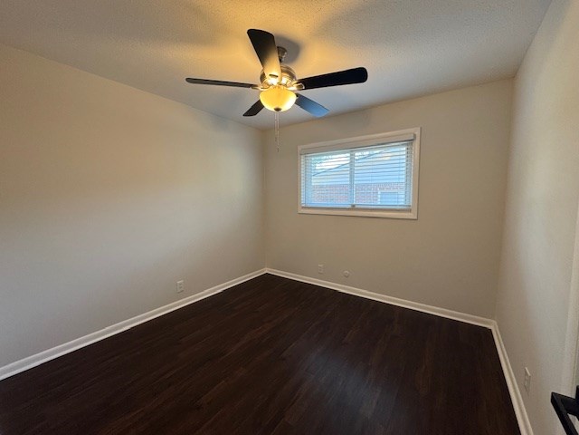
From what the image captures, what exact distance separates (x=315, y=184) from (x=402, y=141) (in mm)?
1298

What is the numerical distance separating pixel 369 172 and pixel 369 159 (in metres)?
0.16

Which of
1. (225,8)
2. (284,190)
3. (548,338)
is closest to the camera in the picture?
(548,338)

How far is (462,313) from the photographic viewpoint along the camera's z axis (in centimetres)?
248

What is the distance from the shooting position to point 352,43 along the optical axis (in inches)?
66.6

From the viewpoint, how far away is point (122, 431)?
4.39 ft

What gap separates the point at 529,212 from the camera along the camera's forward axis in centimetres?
154

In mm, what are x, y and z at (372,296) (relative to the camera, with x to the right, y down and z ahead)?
(1084, 1037, 3035)

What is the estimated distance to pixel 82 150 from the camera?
6.75ft

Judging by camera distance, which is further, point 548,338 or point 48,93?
point 48,93

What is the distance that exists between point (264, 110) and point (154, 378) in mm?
2966

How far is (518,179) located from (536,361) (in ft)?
4.31

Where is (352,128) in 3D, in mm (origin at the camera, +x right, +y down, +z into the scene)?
(834, -1182, 3074)

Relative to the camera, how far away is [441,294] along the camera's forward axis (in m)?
2.59

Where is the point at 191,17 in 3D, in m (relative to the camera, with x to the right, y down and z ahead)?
(-0.61, -1.24, 1.44)

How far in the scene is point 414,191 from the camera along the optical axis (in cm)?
267

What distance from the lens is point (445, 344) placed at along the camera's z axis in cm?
210

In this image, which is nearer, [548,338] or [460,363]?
[548,338]

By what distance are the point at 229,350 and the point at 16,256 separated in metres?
1.80

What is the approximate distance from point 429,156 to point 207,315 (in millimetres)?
3072

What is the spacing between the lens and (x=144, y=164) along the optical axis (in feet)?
8.14

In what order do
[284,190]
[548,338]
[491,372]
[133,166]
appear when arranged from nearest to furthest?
[548,338], [491,372], [133,166], [284,190]
